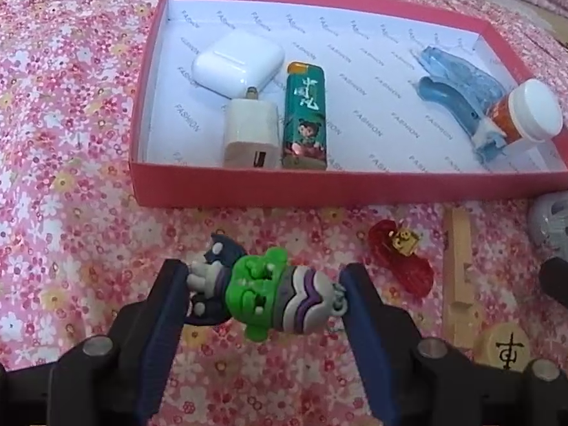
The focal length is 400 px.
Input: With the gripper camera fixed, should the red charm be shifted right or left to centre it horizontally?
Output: left
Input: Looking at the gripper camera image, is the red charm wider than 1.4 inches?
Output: no
